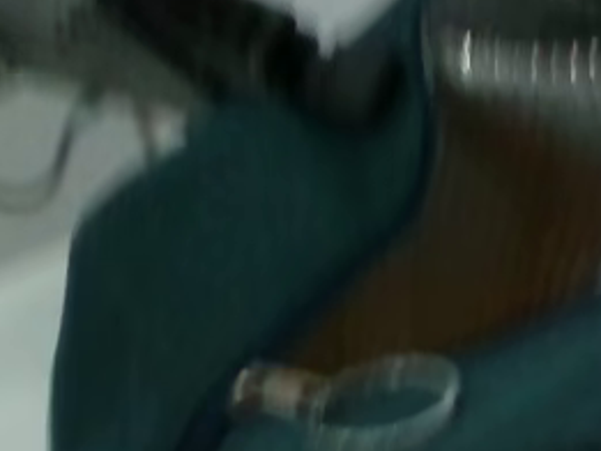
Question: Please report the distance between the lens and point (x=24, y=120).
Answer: about 1.401 m

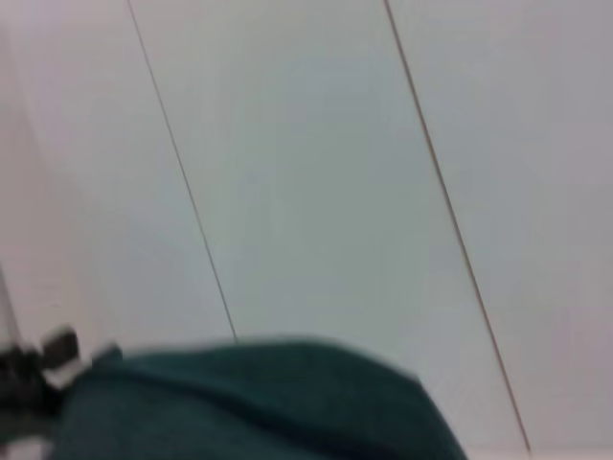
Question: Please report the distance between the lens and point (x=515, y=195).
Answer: about 0.485 m

